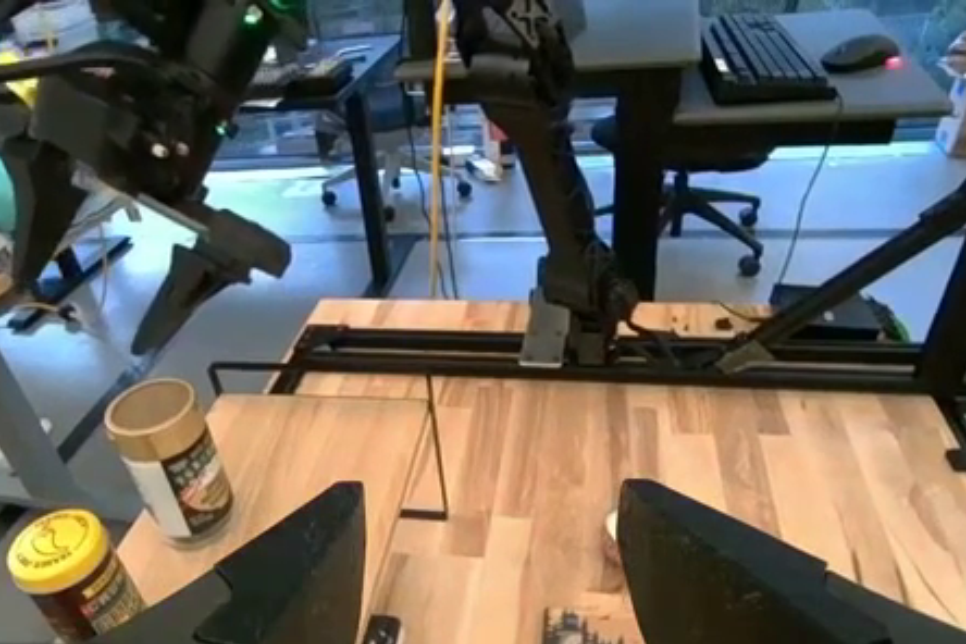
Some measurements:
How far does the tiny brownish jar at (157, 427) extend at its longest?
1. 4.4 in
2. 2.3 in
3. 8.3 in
1
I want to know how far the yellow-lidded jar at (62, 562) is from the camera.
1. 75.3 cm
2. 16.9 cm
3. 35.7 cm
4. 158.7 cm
3
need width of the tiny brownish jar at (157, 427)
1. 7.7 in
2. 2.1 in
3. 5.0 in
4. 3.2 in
2
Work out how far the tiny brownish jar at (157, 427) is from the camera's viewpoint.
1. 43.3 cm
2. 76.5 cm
1
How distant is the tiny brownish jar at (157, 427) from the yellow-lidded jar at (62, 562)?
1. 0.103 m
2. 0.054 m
1
